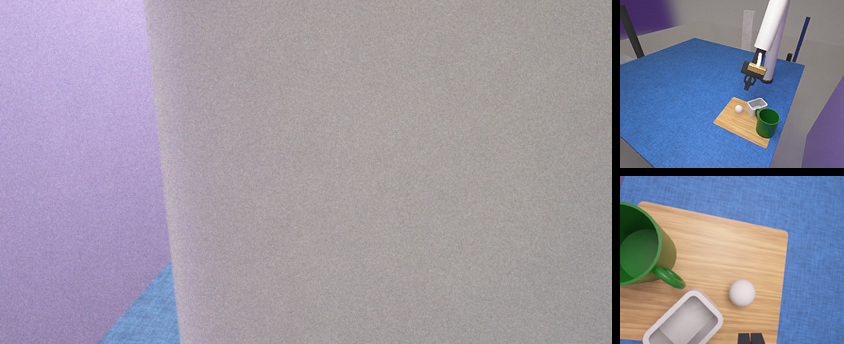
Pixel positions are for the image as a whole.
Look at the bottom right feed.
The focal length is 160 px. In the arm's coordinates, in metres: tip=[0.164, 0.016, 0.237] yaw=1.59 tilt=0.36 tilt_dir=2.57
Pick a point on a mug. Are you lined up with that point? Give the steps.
Mug: at (645, 249)
Going straight down, the gripper lands at: (726, 308)
Offset right in the image ≈ -0.129 m
Offset up in the image ≈ 0.101 m
Image right, in the arm's axes = (cos(yaw), sin(yaw)) = (cos(1.59), sin(1.59)) = (-0.019, 1.000)
Image up, in the arm's axes = (-sin(yaw), cos(yaw)) = (-1.000, -0.019)
Move = offset right × image right + offset up × image up = -0.129 × (-0.019, 1.000) + 0.101 × (-1.000, -0.019) = (-0.099, -0.131) m
Target = tip + move = (0.164, 0.016) + (-0.099, -0.131) = (0.065, -0.115) m
Length of the move = √((-0.099)² + (-0.131)²) = 0.164 m
Lined up (within 0.02 m)? 0.164 ≥ 0.02, so no
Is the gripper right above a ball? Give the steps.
Ball: at (742, 292)
Going straight down, the gripper lands at: (726, 308)
Offset right in the image ≈ 0.018 m
Offset up in the image ≈ 0.030 m
Image right, in the arm's axes = (cos(yaw), sin(yaw)) = (cos(1.59), sin(1.59)) = (-0.019, 1.000)
Image up, in the arm's axes = (-sin(yaw), cos(yaw)) = (-1.000, -0.019)
Move = offset right × image right + offset up × image up = 0.018 × (-0.019, 1.000) + 0.030 × (-1.000, -0.019) = (-0.030, 0.017) m
Target = tip + move = (0.164, 0.016) + (-0.030, 0.017) = (0.134, 0.033) m
Length of the move = √((-0.030)² + 0.017²) = 0.034 m
Lined up (within 0.02 m)? 0.034 ≥ 0.02, so no
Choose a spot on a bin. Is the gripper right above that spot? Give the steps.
Bin: at (687, 321)
Going straight down, the gripper lands at: (726, 308)
Offset right in the image ≈ -0.065 m
Offset up in the image ≈ -0.015 m
Image right, in the arm's axes = (cos(yaw), sin(yaw)) = (cos(1.59), sin(1.59)) = (-0.019, 1.000)
Image up, in the arm's axes = (-sin(yaw), cos(yaw)) = (-1.000, -0.019)
Move = offset right × image right + offset up × image up = -0.065 × (-0.019, 1.000) + (-0.015) × (-1.000, -0.019) = (0.016, -0.065) m
Target = tip + move = (0.164, 0.016) + (0.016, -0.065) = (0.180, -0.049) m
Length of the move = √(0.016² + (-0.065)²) = 0.067 m
Lined up (within 0.02 m)? 0.067 ≥ 0.02, so no
